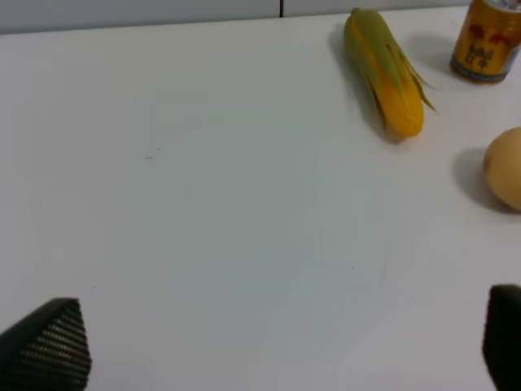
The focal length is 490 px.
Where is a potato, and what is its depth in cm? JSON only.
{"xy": [506, 169], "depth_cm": 42.9}
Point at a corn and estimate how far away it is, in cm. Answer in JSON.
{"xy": [384, 69], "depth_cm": 50.4}
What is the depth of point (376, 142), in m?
0.494
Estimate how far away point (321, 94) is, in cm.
54.1
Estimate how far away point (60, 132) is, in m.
0.504
